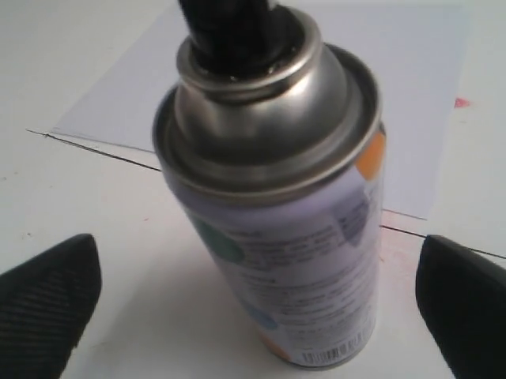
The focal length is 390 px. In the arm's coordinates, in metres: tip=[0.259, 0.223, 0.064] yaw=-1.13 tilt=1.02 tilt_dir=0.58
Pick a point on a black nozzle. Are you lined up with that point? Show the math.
Black nozzle: pixel (241, 37)
Going straight down, the gripper lands at: (257, 282)
Offset right in the picture ≈ 0.010 m (measured parallel to the ground, though from here the point appears left of the landing spot)
Offset up in the picture ≈ 0.021 m
Picture right, in the arm's axes = (cos(yaw), sin(yaw)) = (cos(-1.13), sin(-1.13)) = (0.427, -0.904)
Picture up, in the arm's axes = (-sin(yaw), cos(yaw)) = (0.904, 0.427)
Move = offset right × picture right + offset up × picture up = 0.010 × (0.427, -0.904) + 0.021 × (0.904, 0.427) = (0.023, 0.000) m
New position = tip + move = (0.259, 0.223) + (0.023, 0.000) = (0.282, 0.223) m
Distance to move = √(0.023² + 0.000²) = 0.023 m
Lined up (within 0.02 m)? 0.023 ≥ 0.02, so no
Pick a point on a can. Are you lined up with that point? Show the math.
Can: pixel (271, 157)
Going straight down, the gripper lands at: (257, 282)
Offset right in the picture ≈ 0.012 m
Offset up in the picture ≈ 0.007 m
Picture right, in the arm's axes = (cos(yaw), sin(yaw)) = (cos(-1.13), sin(-1.13)) = (0.427, -0.904)
Picture up, in the arm's axes = (-sin(yaw), cos(yaw)) = (0.904, 0.427)
Move = offset right × picture right + offset up × picture up = 0.012 × (0.427, -0.904) + 0.007 × (0.904, 0.427) = (0.011, -0.008) m
New position = tip + move = (0.259, 0.223) + (0.011, -0.008) = (0.270, 0.215) m
Distance to move = √(0.011² + (-0.008)²) = 0.014 m
Lined up (within 0.02 m)? 0.014 < 0.02, so yes
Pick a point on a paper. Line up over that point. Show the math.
Paper: pixel (412, 45)
Going straight down, the gripper lands at: (257, 282)
Offset right in the picture ≈ 0.108 m
Offset up in the picture ≈ 0.227 m
Picture right, in the arm's axes = (cos(yaw), sin(yaw)) = (cos(-1.13), sin(-1.13)) = (0.427, -0.904)
Picture up, in the arm's axes = (-sin(yaw), cos(yaw)) = (0.904, 0.427)
Move = offset right × picture right + offset up × picture up = 0.108 × (0.427, -0.904) + 0.227 × (0.904, 0.427) = (0.251, -0.001) m
New position = tip + move = (0.259, 0.223) + (0.251, -0.001) = (0.510, 0.222) m
Distance to move = √(0.251² + (-0.001)²) = 0.251 m
Lined up to begin with (within 0.02 m)? 0.251 ≥ 0.02, so no
